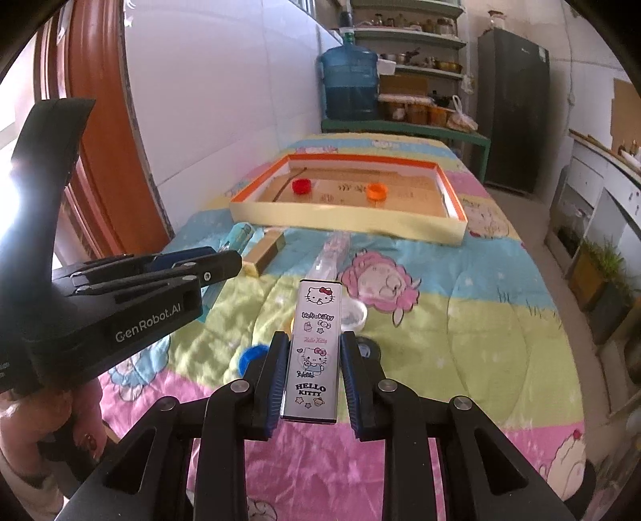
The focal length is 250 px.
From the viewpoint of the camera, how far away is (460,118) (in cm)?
83.4

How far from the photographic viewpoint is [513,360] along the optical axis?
0.146 m

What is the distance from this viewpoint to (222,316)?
0.209 metres

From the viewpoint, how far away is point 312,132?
0.911 metres

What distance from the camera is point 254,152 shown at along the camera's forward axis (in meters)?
0.522

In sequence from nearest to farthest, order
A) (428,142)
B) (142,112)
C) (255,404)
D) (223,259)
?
(255,404) < (223,259) < (142,112) < (428,142)

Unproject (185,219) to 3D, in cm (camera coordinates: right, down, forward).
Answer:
(-21.3, -8.9, 35.7)

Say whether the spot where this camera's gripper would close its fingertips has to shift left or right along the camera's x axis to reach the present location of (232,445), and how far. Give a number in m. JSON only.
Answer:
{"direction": "left", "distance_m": 0.023}

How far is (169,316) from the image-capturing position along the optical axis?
0.086 metres

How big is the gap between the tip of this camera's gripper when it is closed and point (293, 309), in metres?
0.084

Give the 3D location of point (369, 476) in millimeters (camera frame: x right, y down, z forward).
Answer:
(32, 119, 107)

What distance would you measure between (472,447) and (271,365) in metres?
0.078

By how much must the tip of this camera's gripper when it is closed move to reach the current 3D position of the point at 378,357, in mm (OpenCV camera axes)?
(41, 20, 29)

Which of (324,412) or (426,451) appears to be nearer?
(426,451)

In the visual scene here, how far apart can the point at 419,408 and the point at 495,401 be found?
126 mm

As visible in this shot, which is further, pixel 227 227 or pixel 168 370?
pixel 227 227

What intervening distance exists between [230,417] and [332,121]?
120.2 cm

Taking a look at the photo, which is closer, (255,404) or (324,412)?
(255,404)

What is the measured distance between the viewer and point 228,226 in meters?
0.323

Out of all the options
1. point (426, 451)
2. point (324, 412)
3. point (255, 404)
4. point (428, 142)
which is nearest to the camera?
point (426, 451)

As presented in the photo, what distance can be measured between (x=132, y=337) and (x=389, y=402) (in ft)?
0.296

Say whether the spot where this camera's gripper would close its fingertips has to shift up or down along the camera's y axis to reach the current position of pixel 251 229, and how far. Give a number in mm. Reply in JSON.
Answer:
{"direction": "up", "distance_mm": 71}

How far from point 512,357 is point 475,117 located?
93.73 inches

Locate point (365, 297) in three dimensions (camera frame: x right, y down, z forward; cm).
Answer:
(4.4, 2.0, 21.4)

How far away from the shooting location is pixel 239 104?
16.61 inches

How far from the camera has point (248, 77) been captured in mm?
420
